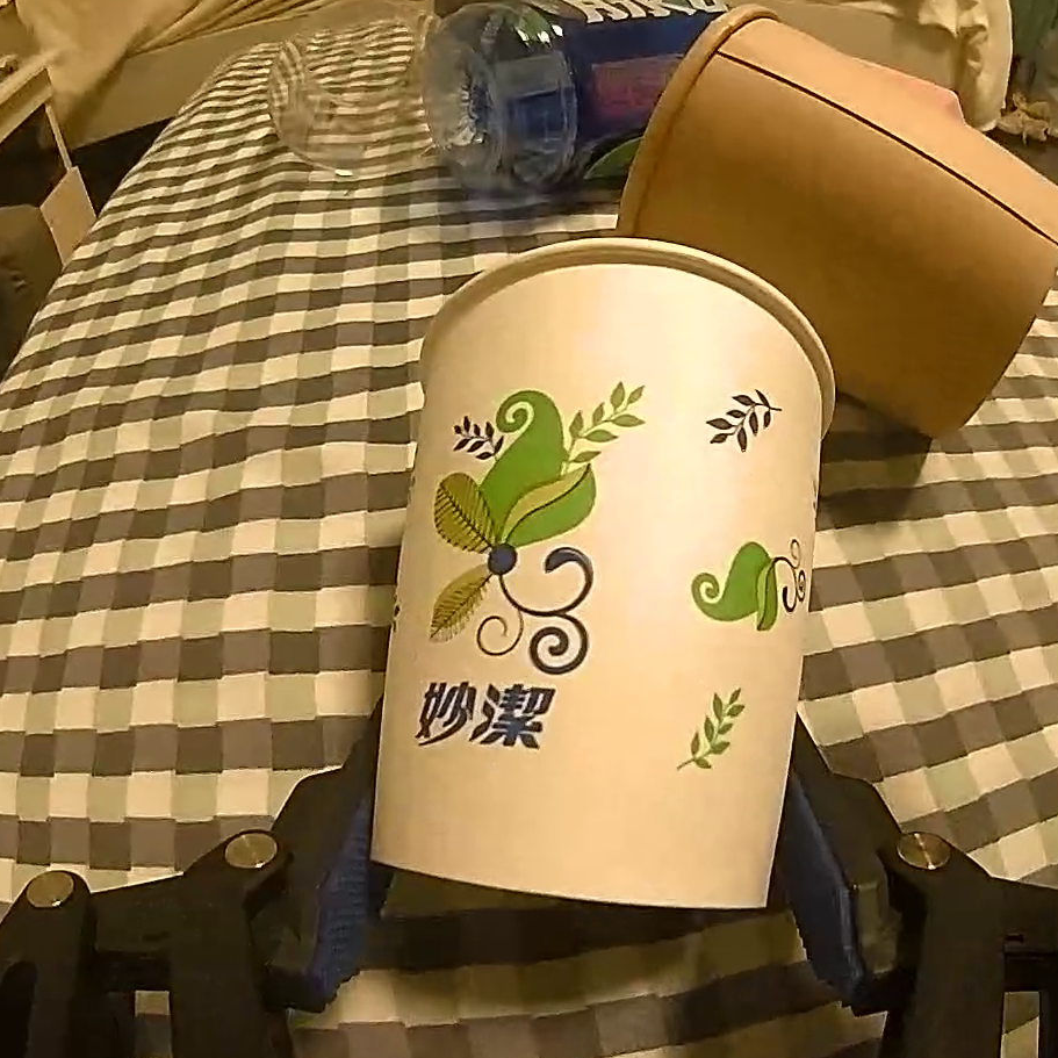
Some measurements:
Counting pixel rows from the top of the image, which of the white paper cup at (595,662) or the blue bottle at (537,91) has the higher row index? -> the white paper cup
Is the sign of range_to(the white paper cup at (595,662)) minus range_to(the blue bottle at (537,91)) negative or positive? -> negative
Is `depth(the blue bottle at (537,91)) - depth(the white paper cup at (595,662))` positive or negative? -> positive
